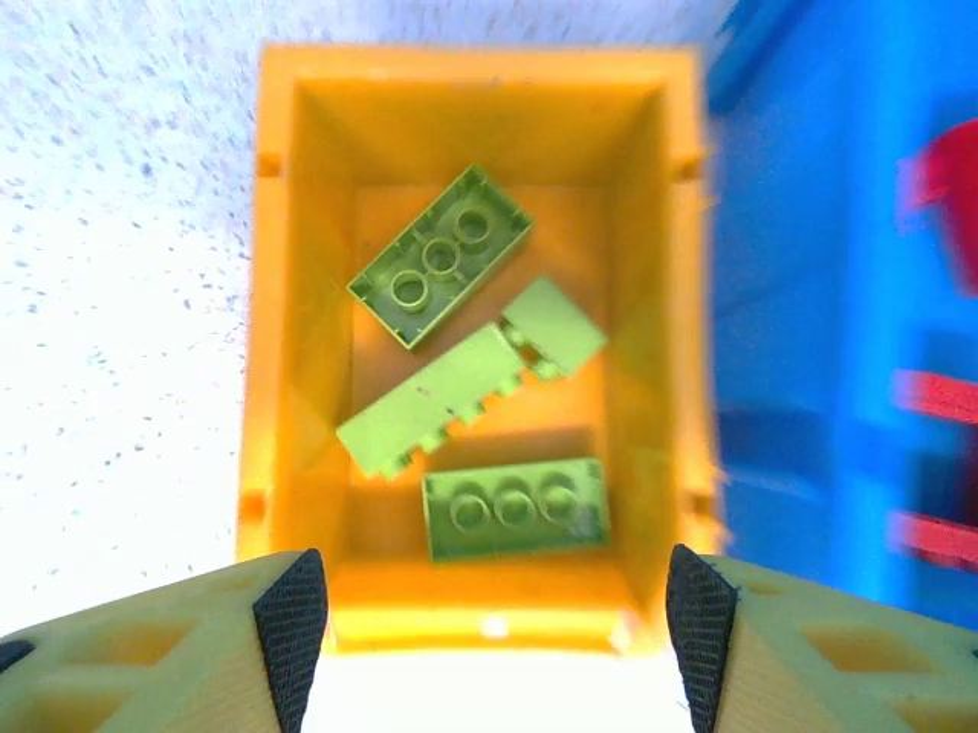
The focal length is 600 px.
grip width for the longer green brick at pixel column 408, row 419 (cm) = 1.9
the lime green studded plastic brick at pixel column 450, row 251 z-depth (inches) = 8.4
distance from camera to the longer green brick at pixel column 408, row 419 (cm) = 19.4
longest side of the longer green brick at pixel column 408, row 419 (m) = 0.063
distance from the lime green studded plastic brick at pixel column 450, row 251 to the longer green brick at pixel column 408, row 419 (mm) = 63
